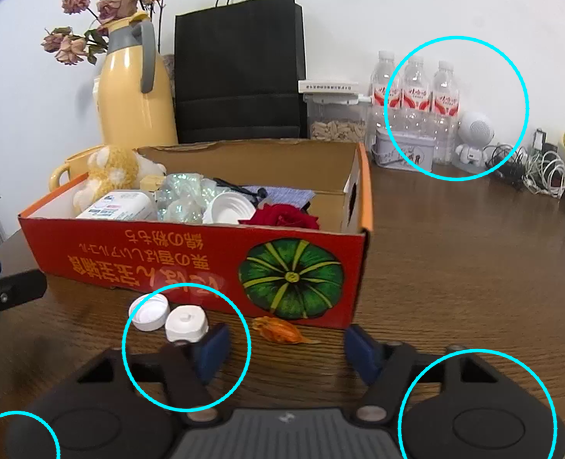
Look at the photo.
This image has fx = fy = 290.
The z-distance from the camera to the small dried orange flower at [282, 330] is 16 cm.
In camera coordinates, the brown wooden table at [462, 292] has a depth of 20 cm.
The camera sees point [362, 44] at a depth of 50 cm.
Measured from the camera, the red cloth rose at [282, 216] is 18 cm away.
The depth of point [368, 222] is 14 cm.
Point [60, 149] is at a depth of 76 cm.
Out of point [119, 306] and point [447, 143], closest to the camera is point [119, 306].
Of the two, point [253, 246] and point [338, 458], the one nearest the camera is point [338, 458].
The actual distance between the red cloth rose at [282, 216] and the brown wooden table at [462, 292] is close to 16 cm.
